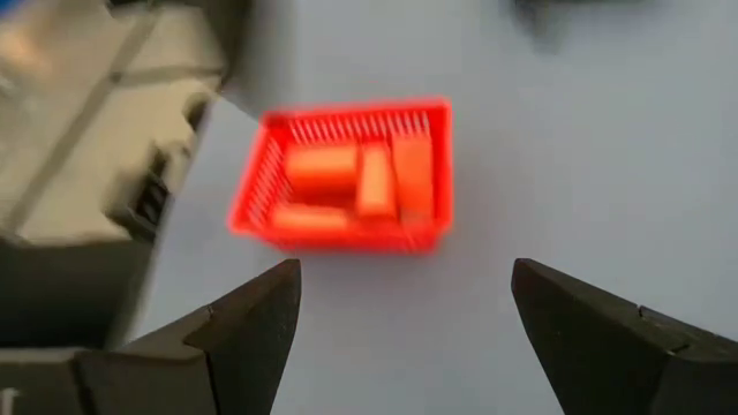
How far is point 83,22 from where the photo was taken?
2441mm

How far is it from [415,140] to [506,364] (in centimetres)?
16.0

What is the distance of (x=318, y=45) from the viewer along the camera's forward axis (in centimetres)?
43.1

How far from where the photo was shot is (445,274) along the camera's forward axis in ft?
0.846

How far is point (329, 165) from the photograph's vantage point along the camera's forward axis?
28.8 centimetres

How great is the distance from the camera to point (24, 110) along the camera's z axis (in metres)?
2.022

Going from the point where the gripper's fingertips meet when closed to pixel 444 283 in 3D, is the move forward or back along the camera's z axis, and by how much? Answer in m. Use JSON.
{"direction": "forward", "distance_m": 0.146}

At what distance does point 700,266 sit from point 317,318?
24.4cm

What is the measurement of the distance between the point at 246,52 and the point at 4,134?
2.315 m

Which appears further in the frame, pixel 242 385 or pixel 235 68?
pixel 235 68

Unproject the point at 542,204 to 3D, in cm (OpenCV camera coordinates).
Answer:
(12.5, -0.4, 26.9)

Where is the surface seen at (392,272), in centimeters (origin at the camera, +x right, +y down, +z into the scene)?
(1.6, 4.5, 26.7)

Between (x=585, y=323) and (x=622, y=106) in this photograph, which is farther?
(x=622, y=106)

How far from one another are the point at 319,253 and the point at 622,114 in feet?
0.862

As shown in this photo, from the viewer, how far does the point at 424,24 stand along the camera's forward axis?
1.339 feet

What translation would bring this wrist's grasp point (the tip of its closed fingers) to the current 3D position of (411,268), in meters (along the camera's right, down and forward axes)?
(0.019, 0.023, 0.157)

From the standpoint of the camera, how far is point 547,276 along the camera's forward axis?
90 millimetres

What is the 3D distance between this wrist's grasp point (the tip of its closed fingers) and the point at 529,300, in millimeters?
34

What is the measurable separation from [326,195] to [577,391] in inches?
9.87

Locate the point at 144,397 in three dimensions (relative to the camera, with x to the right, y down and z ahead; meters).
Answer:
(-0.027, 0.022, 0.044)

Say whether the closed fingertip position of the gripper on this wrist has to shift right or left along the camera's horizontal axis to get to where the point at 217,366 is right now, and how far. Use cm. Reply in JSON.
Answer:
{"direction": "left", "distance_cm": 3.5}

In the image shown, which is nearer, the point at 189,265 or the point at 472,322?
the point at 472,322

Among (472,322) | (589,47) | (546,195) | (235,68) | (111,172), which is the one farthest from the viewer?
(111,172)

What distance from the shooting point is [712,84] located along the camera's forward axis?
11.42 inches

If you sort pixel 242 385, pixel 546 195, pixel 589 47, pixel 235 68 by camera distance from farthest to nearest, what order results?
pixel 235 68 > pixel 589 47 > pixel 546 195 > pixel 242 385

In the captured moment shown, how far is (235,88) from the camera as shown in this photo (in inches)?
16.62

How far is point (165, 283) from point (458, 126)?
27.8 centimetres
